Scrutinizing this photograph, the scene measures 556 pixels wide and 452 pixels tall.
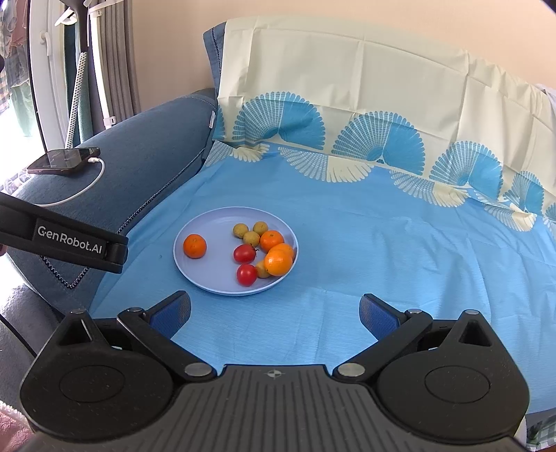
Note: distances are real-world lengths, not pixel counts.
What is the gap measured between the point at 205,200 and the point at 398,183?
1.551 feet

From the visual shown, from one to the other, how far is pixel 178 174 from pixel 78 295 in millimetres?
351

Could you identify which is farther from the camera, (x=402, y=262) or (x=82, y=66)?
(x=82, y=66)

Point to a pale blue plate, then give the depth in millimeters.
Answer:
[212, 278], 368 millimeters

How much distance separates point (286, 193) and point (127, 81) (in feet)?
2.790

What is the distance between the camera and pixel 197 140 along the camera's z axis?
61.6 centimetres

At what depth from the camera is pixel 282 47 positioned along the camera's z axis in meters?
0.565

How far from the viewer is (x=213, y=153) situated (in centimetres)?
66.9

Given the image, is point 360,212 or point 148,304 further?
point 360,212

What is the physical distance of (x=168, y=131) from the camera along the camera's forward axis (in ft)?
1.690

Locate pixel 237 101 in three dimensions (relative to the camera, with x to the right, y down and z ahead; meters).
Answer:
(-0.103, -0.357, 0.634)

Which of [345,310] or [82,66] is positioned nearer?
[345,310]

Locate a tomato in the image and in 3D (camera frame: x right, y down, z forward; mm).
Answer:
(247, 275), at (-39, 57, 354)

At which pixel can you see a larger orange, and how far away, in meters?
(278, 261), 0.349 meters

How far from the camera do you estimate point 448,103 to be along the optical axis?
21.04 inches

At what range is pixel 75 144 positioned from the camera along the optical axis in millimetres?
660

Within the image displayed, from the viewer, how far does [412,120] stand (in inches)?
23.13

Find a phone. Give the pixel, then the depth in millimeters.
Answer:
(64,160), 307 millimeters

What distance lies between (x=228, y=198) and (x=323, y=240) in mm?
212

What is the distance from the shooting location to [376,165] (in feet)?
2.171

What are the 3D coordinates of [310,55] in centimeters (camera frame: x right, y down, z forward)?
(9.0, -46.4, 56.3)
